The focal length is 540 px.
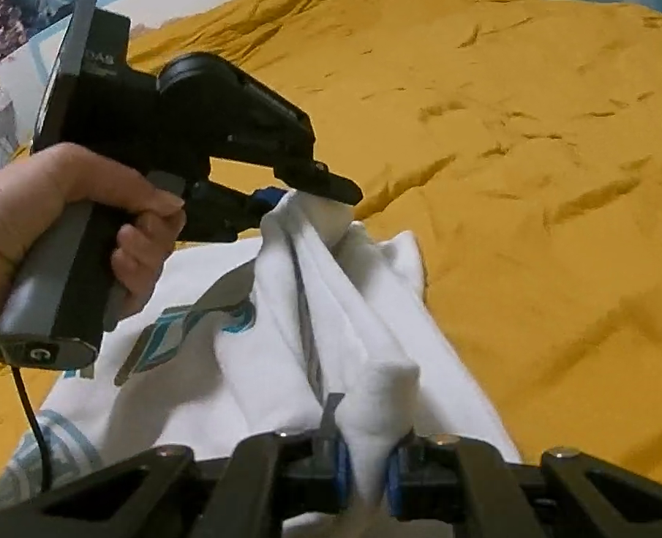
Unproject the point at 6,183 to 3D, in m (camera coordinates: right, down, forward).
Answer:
(-0.136, -0.036, 0.198)

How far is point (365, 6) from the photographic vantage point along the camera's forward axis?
1402 mm

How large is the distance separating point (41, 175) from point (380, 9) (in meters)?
1.357

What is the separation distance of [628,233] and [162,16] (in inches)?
75.80

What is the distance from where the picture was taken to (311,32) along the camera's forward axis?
1.409m

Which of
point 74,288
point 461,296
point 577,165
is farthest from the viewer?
point 577,165

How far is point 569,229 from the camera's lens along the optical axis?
293 millimetres

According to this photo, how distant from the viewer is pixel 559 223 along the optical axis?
0.990ft

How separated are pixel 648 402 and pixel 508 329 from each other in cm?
7.9

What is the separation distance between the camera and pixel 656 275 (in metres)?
0.226

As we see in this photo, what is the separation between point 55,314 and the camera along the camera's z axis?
0.191 m

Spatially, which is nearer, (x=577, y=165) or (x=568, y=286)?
(x=568, y=286)

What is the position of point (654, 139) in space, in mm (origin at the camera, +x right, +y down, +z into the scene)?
(244, -101, 358)

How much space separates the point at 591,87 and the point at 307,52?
92.8 centimetres

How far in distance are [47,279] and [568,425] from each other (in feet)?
0.689

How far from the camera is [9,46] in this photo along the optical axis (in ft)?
5.948

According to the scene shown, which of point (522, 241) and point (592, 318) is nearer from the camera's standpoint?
point (592, 318)

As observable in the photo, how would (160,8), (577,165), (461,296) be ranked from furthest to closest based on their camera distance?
(160,8)
(577,165)
(461,296)

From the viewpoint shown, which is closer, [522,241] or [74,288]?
[74,288]

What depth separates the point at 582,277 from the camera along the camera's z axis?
0.249m

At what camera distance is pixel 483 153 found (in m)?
0.437

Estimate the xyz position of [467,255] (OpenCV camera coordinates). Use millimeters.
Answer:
(80, -8, 315)

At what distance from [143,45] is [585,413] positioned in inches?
67.91
